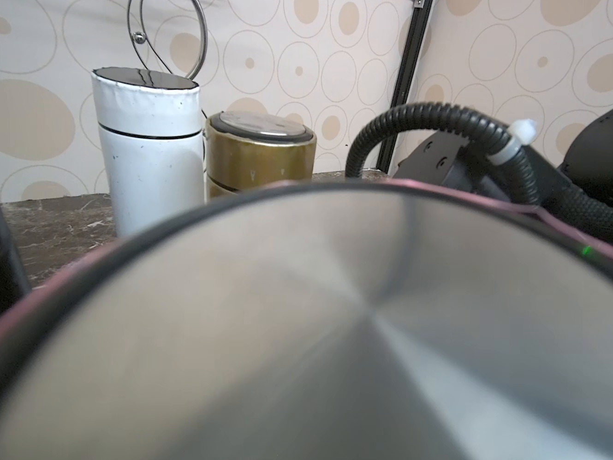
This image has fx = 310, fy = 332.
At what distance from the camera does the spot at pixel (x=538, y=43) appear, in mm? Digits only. 558
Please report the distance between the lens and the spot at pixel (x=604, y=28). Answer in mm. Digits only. 473
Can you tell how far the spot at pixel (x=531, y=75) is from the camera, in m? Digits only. 0.579
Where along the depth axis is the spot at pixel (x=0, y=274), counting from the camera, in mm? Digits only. 109
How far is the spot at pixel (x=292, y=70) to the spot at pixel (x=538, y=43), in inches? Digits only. 19.5
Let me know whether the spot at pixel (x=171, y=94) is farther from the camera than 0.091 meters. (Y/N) Y.
